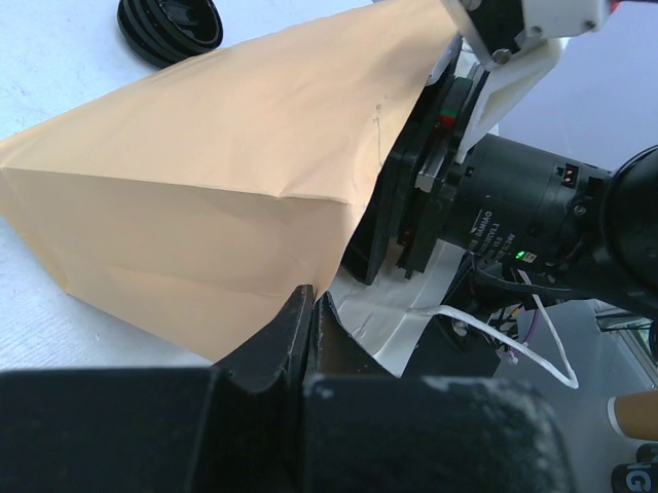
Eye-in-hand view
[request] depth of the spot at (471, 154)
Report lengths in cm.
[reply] 17.9 centimetres
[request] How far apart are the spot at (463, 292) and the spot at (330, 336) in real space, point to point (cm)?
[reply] 50.0 centimetres
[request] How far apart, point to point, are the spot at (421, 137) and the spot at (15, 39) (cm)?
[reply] 38.7 centimetres
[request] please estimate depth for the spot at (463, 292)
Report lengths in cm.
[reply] 55.8 centimetres
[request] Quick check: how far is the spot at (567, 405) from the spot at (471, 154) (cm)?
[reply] 61.0 centimetres
